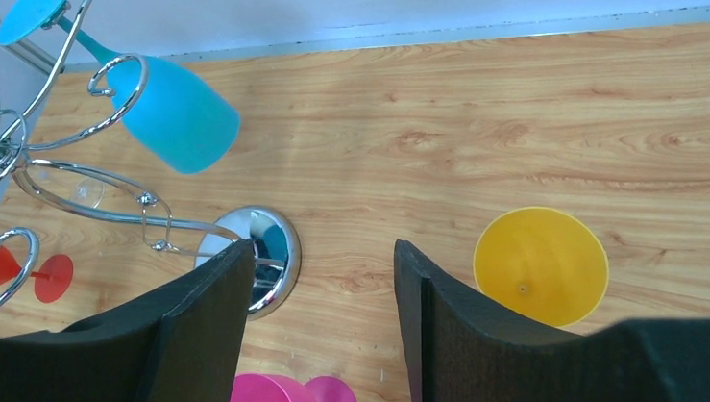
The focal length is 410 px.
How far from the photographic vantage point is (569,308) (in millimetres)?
294

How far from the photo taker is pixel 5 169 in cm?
24.2

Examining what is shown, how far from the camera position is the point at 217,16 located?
25.12 inches

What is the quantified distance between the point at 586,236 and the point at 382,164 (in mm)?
281

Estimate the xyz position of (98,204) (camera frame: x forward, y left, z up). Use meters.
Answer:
(0.647, 0.414, -0.005)

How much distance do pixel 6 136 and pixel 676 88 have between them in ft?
2.000

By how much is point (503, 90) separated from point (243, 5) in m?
0.395

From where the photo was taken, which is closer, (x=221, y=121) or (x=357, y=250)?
(x=221, y=121)

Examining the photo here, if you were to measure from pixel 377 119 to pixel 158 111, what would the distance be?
11.97 inches

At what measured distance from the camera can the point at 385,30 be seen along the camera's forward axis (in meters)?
0.610

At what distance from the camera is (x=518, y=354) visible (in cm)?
4.9

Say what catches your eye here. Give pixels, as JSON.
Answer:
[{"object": "yellow glass", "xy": [540, 265]}]

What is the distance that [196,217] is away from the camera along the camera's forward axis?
58.0cm

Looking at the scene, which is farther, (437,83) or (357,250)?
(437,83)

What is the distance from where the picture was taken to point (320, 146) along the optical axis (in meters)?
0.564

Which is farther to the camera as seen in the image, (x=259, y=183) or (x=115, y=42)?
(x=115, y=42)

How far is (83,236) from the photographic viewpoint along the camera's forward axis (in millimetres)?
631

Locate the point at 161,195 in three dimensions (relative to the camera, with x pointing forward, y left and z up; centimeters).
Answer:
(61.5, 29.4, 0.8)
